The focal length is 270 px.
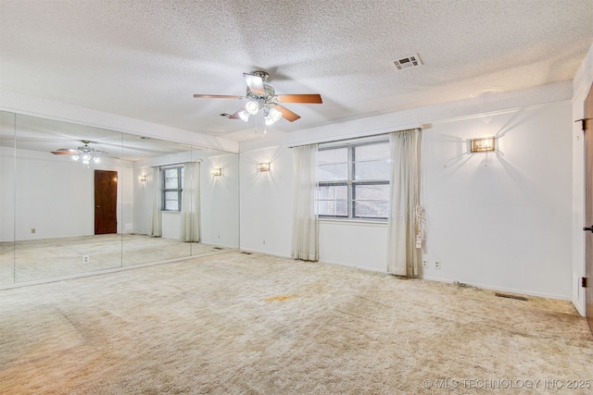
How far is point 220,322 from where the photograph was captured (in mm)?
2684

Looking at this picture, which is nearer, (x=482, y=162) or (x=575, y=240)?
(x=575, y=240)

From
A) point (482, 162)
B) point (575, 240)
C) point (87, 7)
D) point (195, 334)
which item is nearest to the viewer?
point (87, 7)

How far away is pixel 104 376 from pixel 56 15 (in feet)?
8.87

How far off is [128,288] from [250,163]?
3632mm

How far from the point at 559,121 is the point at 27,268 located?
292 inches

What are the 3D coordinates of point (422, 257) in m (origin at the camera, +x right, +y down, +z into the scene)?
(1.95, 0.93, 4.14)

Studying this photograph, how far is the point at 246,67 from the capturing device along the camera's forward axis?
284 centimetres

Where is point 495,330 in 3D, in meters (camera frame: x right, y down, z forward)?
(1.86, 1.25, 2.51)

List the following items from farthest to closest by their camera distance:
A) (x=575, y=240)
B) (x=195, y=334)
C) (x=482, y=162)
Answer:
(x=482, y=162) > (x=575, y=240) > (x=195, y=334)

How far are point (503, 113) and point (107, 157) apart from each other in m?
6.15

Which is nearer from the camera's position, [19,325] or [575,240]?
[19,325]

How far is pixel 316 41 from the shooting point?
7.88ft

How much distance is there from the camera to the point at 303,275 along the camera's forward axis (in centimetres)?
438

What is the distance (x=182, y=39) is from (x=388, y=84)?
2375 mm

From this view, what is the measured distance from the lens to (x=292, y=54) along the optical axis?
2613 mm

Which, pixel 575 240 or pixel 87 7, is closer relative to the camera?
pixel 87 7

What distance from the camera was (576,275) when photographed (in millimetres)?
3055

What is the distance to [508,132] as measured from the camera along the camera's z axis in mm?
3562

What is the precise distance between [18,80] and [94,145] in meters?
1.39

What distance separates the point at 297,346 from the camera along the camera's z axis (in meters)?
2.24

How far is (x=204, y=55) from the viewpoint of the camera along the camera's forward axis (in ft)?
8.68

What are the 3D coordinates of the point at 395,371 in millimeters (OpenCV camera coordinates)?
(704, 1242, 1915)
